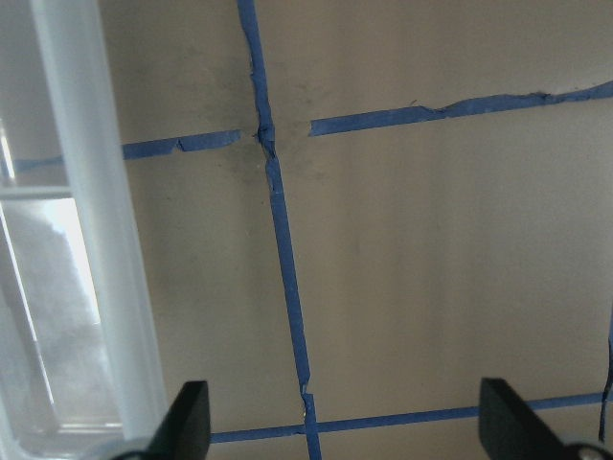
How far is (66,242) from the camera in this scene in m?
0.311

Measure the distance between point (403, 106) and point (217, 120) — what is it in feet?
0.391

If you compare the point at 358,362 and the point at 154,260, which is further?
the point at 358,362

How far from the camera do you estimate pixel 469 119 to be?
28.5 centimetres

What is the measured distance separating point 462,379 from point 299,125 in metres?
0.232

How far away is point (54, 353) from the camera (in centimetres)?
33.9

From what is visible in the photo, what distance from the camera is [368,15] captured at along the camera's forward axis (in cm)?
26.6

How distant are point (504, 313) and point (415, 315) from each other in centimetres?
6.6

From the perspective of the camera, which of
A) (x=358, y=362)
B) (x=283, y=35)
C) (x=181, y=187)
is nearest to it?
(x=283, y=35)

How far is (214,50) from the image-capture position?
0.272 meters

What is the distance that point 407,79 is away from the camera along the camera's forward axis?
27.7 cm

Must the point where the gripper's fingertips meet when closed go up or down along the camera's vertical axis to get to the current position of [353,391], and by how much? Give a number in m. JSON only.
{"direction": "down", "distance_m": 0.070}

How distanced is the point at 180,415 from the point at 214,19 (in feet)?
0.753

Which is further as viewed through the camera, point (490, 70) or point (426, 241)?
point (426, 241)

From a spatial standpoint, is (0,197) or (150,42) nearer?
(150,42)

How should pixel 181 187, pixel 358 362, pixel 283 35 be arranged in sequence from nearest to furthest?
1. pixel 283 35
2. pixel 181 187
3. pixel 358 362

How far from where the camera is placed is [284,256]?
31.4 centimetres

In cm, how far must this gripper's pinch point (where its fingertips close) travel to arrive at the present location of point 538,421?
6.6

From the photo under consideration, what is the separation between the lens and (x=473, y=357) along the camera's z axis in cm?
34.0

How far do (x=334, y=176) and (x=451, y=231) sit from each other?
0.091m

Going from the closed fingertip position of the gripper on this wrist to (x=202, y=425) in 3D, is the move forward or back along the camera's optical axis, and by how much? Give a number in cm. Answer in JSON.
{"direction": "back", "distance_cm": 2.3}

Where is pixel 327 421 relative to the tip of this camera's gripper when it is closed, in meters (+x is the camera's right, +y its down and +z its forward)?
(0.001, 0.097, 0.199)

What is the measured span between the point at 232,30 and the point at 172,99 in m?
0.057

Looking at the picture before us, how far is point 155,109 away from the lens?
28.3 cm

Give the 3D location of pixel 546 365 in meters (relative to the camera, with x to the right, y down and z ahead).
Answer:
(0.182, 0.108, 0.343)

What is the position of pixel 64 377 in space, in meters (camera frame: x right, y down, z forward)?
(-0.194, 0.118, 0.346)

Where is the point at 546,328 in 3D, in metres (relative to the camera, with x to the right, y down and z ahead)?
(0.176, 0.076, 0.332)
